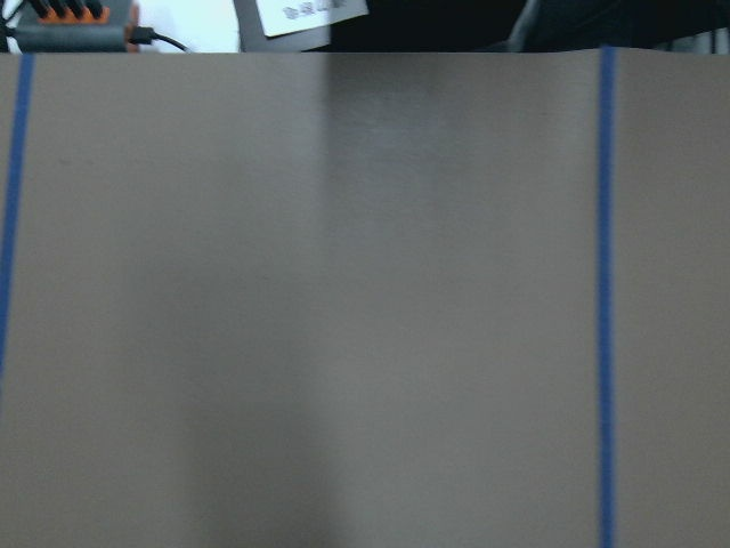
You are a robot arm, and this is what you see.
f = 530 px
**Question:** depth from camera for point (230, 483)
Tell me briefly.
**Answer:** Looks like 0.343 meters.

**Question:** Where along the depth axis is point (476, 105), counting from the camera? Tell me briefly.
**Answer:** I'd say 0.370 meters.

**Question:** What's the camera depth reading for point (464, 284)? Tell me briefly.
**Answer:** About 0.359 meters.

